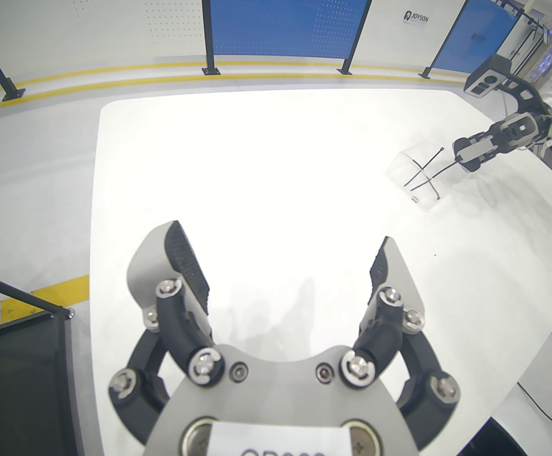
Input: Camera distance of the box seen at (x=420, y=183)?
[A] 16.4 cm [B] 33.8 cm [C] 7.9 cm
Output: B
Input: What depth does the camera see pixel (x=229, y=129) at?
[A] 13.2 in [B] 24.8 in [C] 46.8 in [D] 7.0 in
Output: A
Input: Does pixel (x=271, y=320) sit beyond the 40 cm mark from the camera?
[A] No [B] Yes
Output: A
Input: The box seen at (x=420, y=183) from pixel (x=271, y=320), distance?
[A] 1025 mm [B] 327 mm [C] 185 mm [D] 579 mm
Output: B
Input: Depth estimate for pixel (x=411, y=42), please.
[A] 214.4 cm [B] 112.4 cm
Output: A
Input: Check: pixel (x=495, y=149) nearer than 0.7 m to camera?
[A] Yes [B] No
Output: A
